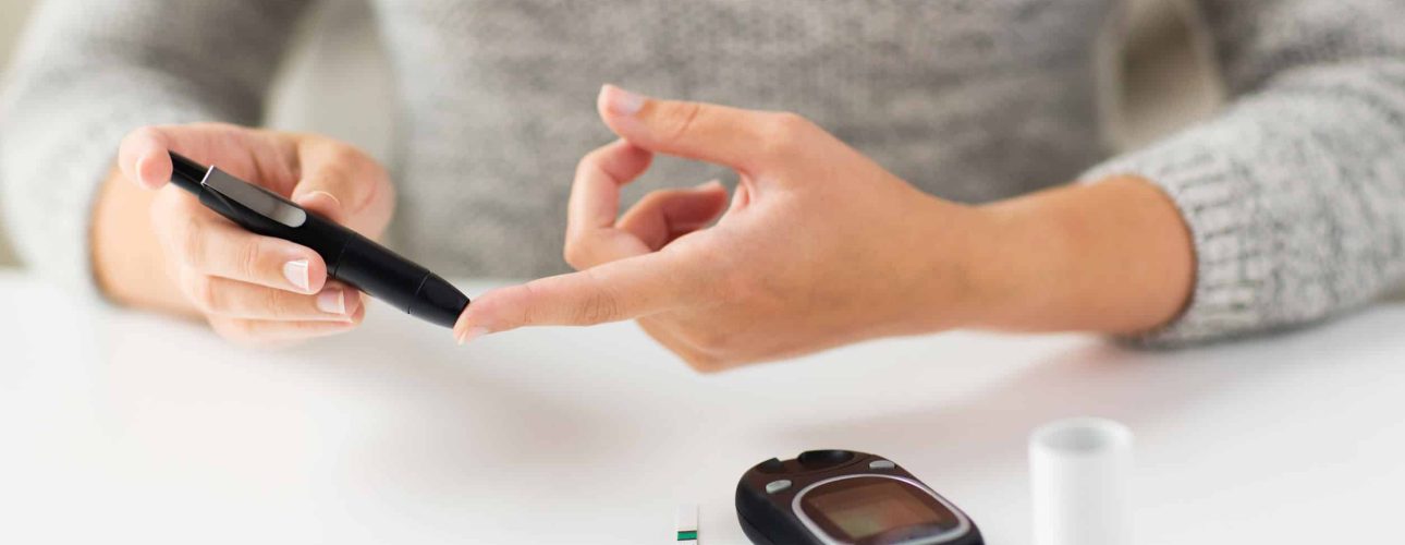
How far away does the ribbed sweater cuff at (1207, 233) sit from the point where this was shot (centimeters)? Number only.
=> 58.5
Tell me the width of the ribbed sweater cuff at (1207, 233) in the real world. In centimeters, please. Number only.
=> 7.0
